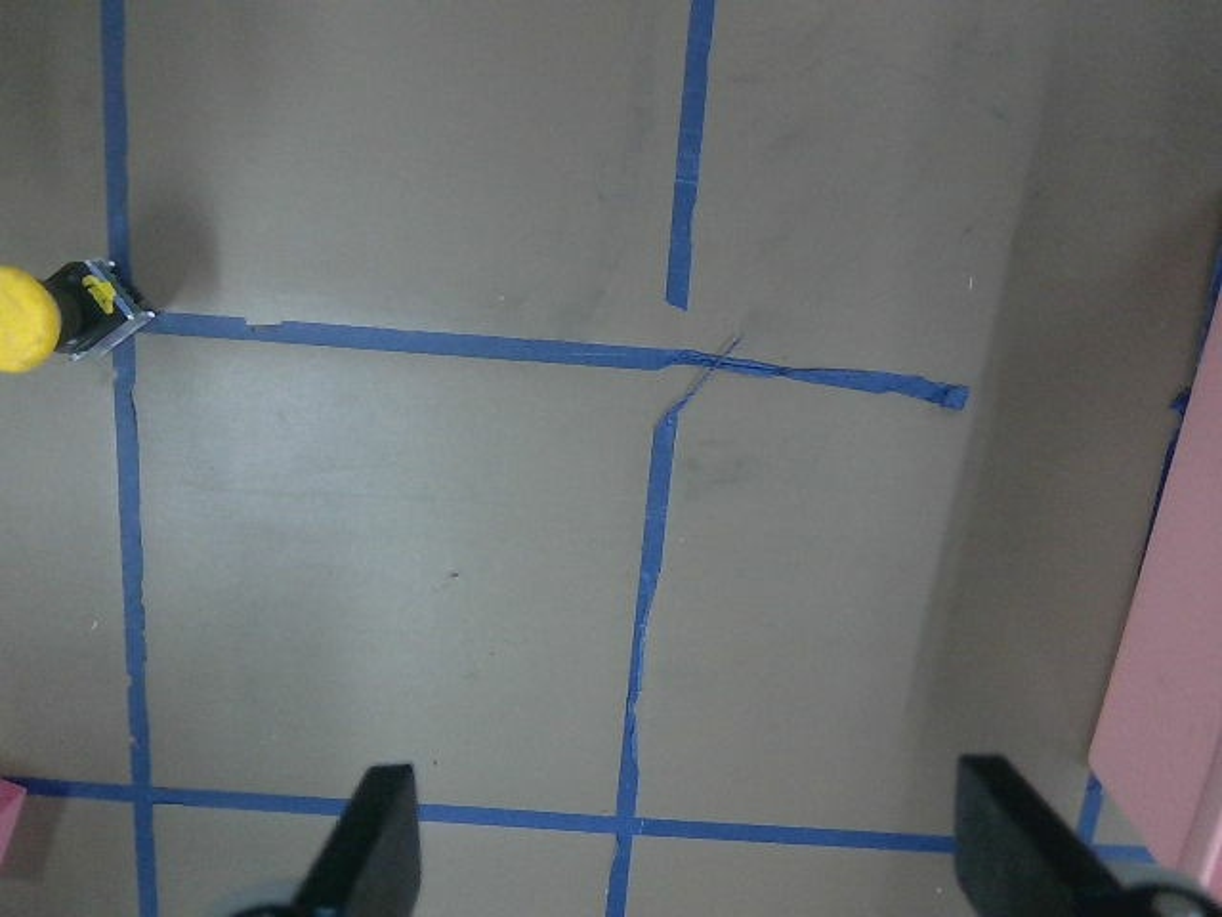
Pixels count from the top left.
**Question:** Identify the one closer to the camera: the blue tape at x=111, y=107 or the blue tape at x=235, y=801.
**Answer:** The blue tape at x=111, y=107.

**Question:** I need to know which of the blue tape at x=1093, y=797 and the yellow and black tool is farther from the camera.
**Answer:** The blue tape.

